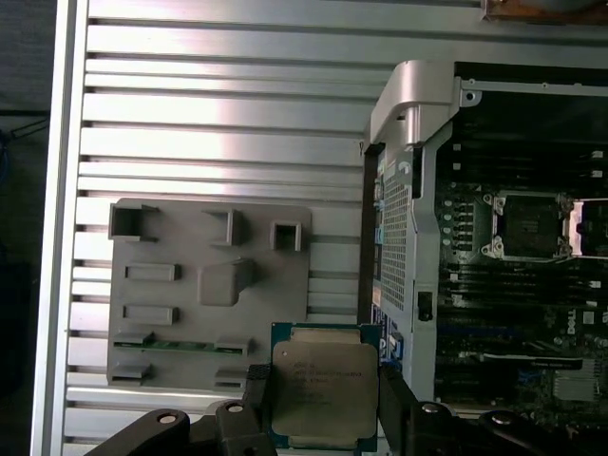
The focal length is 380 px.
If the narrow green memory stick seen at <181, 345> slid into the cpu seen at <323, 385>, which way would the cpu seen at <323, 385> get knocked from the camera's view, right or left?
Right
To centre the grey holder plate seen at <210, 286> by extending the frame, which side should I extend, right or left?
Left
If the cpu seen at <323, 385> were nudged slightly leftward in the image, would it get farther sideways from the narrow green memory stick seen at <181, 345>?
No
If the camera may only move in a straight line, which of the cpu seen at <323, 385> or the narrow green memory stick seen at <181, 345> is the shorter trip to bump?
The cpu
